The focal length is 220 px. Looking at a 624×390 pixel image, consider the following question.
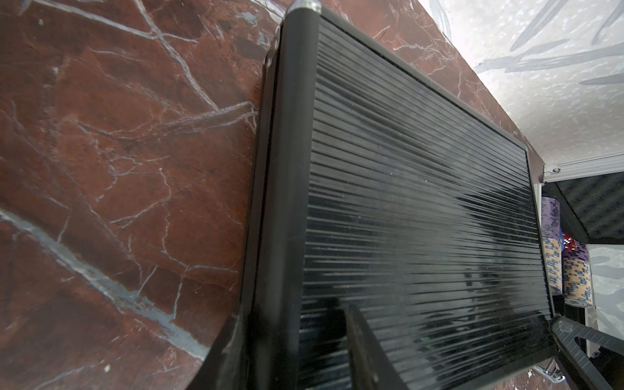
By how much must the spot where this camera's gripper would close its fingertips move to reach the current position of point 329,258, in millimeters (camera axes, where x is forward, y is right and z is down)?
(2, 8, -24)

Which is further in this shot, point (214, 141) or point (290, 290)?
point (214, 141)

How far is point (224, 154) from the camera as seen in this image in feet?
0.469

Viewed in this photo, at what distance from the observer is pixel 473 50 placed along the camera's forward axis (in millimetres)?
369

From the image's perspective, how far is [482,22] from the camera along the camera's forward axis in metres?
0.334

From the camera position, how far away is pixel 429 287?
0.426 feet

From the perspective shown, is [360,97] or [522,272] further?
[522,272]

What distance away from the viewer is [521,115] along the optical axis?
44.3 centimetres

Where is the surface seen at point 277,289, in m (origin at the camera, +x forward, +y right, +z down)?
(0.083, -0.013, 0.034)

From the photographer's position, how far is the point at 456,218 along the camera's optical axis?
0.160 meters

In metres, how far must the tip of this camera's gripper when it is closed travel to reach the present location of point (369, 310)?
0.029

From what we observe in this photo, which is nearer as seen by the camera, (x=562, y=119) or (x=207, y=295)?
(x=207, y=295)

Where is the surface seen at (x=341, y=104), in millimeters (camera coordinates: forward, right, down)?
(118, 17, -46)

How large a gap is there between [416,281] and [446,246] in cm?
4.0

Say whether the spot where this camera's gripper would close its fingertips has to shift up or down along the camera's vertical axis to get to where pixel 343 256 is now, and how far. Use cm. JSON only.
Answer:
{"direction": "up", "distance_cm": 2.3}

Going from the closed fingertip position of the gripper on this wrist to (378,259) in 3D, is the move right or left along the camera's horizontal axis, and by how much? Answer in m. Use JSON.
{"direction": "right", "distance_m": 0.035}

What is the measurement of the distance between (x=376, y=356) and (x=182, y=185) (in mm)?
124

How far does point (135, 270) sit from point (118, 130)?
0.231 feet

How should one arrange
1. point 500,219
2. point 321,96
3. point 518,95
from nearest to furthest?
point 321,96 < point 500,219 < point 518,95

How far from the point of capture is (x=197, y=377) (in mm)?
63

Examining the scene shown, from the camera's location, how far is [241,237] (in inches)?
5.53

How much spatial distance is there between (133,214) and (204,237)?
0.037 metres

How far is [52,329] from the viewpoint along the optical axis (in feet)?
0.313

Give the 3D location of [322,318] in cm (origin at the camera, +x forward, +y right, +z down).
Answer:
(9.0, 0.5, 4.8)

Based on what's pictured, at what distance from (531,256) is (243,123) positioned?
0.293m

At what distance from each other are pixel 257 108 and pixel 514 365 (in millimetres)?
261

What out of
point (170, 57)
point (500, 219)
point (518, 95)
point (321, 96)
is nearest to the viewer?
point (321, 96)
